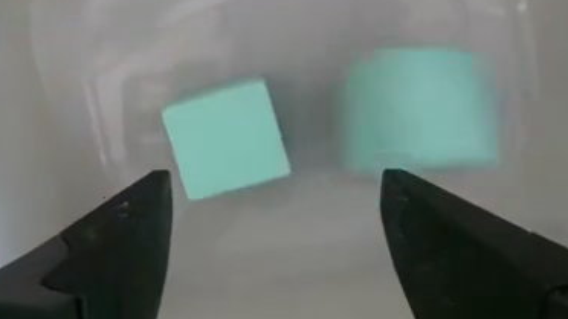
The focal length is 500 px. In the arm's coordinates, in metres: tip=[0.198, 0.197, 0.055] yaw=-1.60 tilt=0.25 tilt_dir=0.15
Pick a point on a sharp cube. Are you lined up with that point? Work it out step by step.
Sharp cube: pixel (225, 139)
Going straight down, the gripper lands at: (272, 170)
Offset right in the picture ≈ -0.013 m
Offset up in the picture ≈ 0.008 m
Picture right, in the arm's axes = (cos(yaw), sin(yaw)) = (cos(-1.60), sin(-1.60)) = (-0.029, -1.000)
Picture up, in the arm's axes = (-sin(yaw), cos(yaw)) = (1.000, -0.029)
Move = offset right × picture right + offset up × picture up = -0.013 × (-0.029, -1.000) + 0.008 × (1.000, -0.029) = (0.008, 0.013) m
Goal = tip + move = (0.198, 0.197) + (0.008, 0.013) = (0.206, 0.210) m
Distance to move = √(0.008² + 0.013²) = 0.015 m
Lined up (within 0.02 m)? 0.015 < 0.02, so yes
